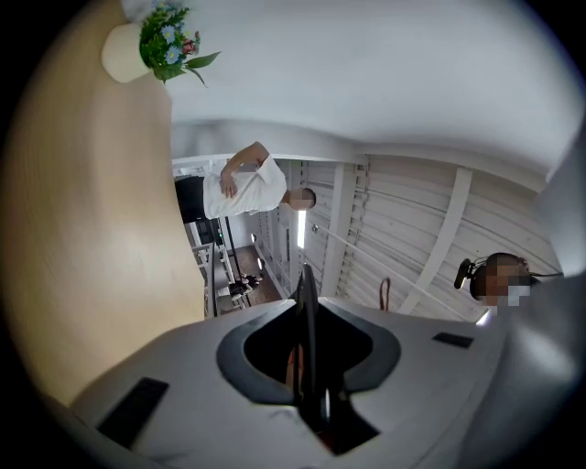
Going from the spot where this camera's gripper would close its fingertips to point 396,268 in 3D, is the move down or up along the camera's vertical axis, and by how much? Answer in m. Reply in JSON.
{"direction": "down", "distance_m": 0.543}

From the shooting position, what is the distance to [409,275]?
1663 millimetres

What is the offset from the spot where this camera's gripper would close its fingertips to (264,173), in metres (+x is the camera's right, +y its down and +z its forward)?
(-0.261, -0.428, 0.741)

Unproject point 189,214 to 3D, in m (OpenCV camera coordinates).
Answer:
(-0.778, -0.107, 0.793)

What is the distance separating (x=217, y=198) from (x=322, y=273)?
3.21m

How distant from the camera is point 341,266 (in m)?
2.92

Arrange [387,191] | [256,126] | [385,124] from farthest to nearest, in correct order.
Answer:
[387,191] > [256,126] > [385,124]

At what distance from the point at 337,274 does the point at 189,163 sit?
3.28 m

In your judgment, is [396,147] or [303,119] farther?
[396,147]

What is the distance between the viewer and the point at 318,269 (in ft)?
12.09

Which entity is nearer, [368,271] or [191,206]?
[191,206]

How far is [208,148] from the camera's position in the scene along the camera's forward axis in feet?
2.85

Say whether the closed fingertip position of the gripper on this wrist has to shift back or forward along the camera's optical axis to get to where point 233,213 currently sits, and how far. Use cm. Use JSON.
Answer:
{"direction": "forward", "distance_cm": 81.0}

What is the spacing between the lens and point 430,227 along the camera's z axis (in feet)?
4.42

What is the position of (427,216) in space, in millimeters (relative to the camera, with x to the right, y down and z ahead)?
(1552, -170, 1364)

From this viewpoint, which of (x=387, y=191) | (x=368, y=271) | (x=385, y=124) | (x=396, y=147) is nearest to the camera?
(x=385, y=124)

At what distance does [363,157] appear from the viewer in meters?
1.72

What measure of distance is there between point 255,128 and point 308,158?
0.72 metres

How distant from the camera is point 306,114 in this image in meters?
0.79

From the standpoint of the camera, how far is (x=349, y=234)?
8.456 ft

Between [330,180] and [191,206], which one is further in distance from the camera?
[330,180]

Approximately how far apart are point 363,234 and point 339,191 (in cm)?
85.1

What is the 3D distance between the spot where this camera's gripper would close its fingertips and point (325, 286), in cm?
333.1

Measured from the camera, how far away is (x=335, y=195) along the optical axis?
2.21 m

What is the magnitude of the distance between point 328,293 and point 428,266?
7.967 ft

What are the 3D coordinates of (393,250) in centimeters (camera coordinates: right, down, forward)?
(137.8, 30.9, 186.4)

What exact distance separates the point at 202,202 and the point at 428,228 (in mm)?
2334
